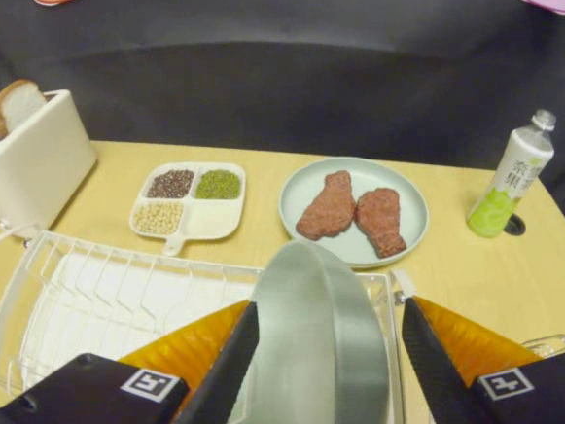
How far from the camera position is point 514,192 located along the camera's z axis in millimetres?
310

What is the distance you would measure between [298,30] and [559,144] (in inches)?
27.49

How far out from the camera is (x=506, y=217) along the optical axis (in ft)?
1.128

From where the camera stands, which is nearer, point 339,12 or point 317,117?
point 339,12

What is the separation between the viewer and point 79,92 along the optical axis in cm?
55.8

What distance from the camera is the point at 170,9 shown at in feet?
1.388

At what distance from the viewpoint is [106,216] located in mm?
424

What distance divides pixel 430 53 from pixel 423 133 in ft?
0.651

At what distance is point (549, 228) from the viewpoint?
386 millimetres

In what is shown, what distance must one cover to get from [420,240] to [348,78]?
36.1cm

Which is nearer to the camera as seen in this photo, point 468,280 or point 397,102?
point 468,280

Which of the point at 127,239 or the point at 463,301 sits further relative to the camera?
the point at 127,239

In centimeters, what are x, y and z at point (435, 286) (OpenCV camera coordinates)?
(17.6, 10.6, 33.1)

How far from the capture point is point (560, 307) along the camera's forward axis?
0.280 m

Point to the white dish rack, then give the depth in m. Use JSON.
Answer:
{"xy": [90, 292], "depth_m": 0.312}

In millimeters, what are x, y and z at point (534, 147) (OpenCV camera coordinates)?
(281, -78, 261)

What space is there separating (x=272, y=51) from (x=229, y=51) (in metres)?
0.081

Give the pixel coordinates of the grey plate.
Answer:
(309, 374)

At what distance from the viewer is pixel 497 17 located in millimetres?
360
